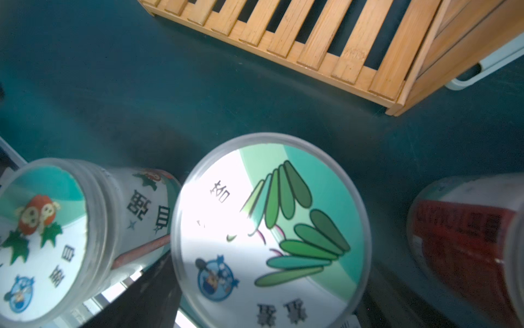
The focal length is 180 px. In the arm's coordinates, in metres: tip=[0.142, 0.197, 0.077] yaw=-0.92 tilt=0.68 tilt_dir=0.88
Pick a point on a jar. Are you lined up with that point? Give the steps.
Jar: pixel (269, 227)
Where the gripper would land if it went straight down: (263, 258)
Gap right in the picture ≈ 0.007 m
Gap up in the picture ≈ 0.019 m
Picture right, in the arm's axes = (cos(yaw), sin(yaw)) = (cos(-0.92), sin(-0.92)) = (0.606, -0.796)
Picture up, in the arm's axes = (-sin(yaw), cos(yaw)) = (0.796, 0.606)
Move = gap right × picture right + gap up × picture up = 0.007 × (0.606, -0.796) + 0.019 × (0.796, 0.606) = (0.019, 0.006) m
Goal = tip + move = (0.142, 0.197) + (0.019, 0.006) = (0.161, 0.203) m
Length of the move = √(0.019² + 0.006²) = 0.01992 m
Lined up (within 0.02 m)? 0.01992 < 0.02, so yes
